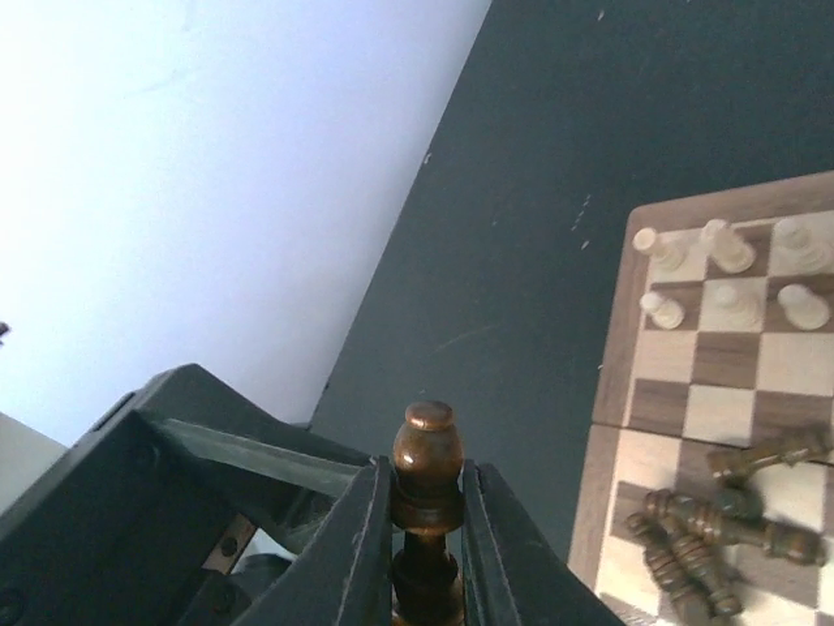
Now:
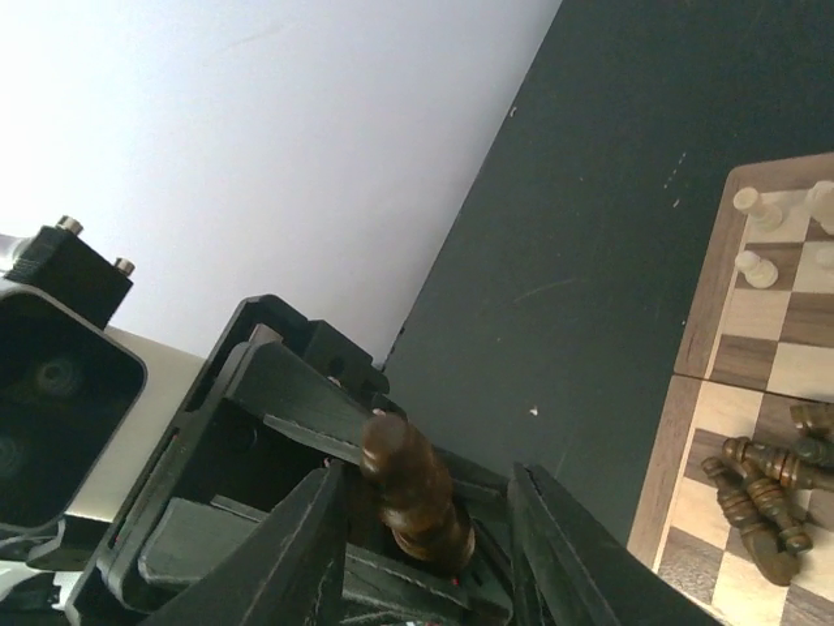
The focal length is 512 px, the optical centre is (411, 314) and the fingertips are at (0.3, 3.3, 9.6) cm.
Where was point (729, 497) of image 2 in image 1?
[656, 558]
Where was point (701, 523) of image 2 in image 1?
[631, 587]
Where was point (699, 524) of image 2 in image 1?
[629, 589]
